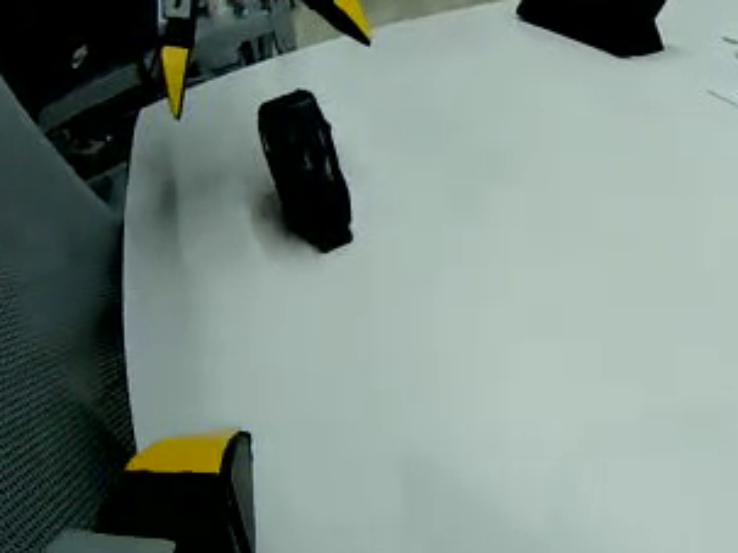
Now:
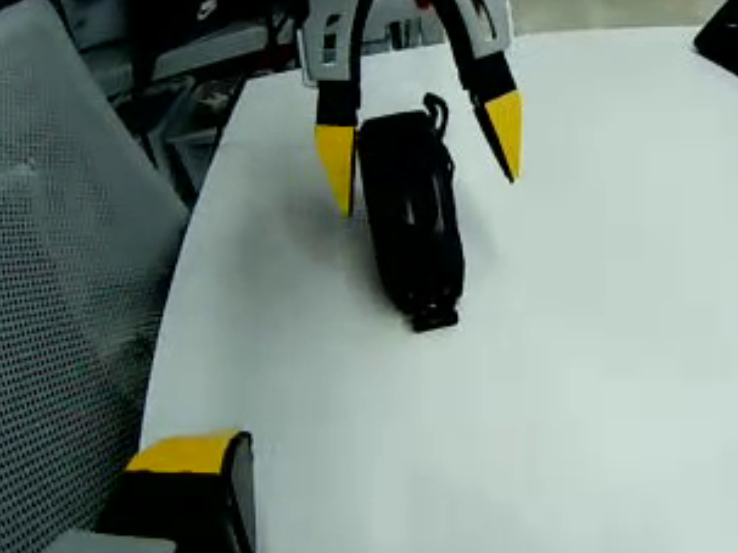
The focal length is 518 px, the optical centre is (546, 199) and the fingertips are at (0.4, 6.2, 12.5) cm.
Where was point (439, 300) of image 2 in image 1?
[336, 229]
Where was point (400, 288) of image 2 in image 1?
[306, 226]
